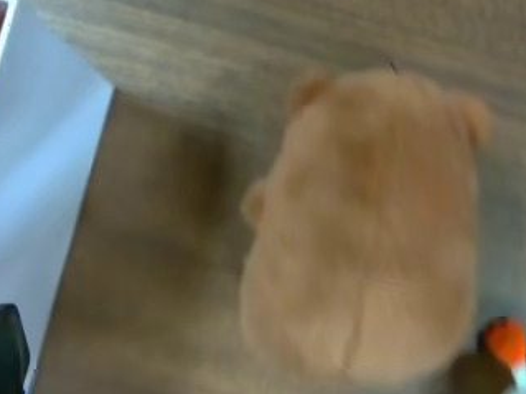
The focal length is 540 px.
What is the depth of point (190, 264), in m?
0.221
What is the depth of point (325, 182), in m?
0.155
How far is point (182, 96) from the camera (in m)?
0.233
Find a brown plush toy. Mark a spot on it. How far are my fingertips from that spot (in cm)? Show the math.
Where the fingertips would meet: pixel (294, 333), depth: about 9.5 cm
Brown plush toy: pixel (370, 229), depth: about 14.6 cm
Forward = object depth - fingertip depth = 14.6 - 9.5 = 5.1 cm
Right of the fingertips: about 2.1 cm
Down from the fingertips: about -0.9 cm
Straight-line distance = sqrt(forward^2 + right^2 + down^2) = sqrt(5.1^2 + 2.1^2 + (-0.9)^2) = 5.6 cm
